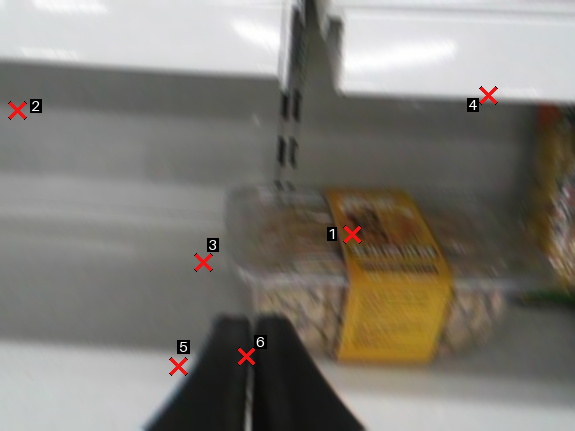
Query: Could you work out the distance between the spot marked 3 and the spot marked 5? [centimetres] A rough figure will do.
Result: about 15 cm
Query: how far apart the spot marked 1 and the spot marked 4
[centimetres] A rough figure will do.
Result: about 28 cm
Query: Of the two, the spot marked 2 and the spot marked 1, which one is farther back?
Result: the spot marked 2
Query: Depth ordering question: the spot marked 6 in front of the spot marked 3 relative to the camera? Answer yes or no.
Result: yes
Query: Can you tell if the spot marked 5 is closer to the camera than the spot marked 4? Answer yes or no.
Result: no
